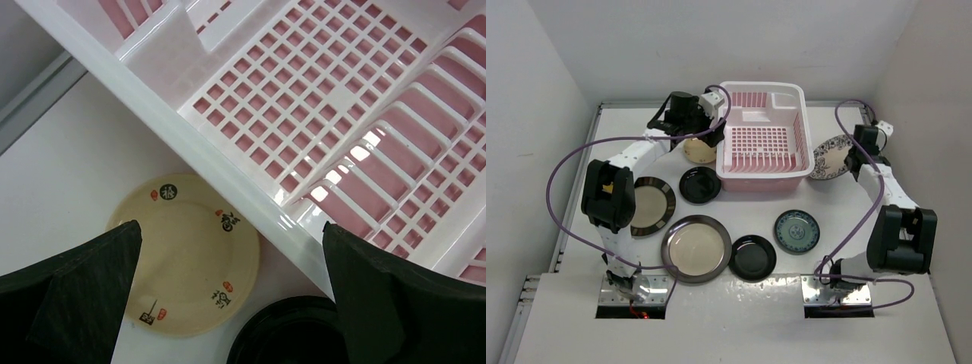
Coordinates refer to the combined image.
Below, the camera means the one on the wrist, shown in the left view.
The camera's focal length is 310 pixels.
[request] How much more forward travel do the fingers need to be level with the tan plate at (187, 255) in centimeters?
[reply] 6.7 cm
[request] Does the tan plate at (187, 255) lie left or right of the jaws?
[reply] Left
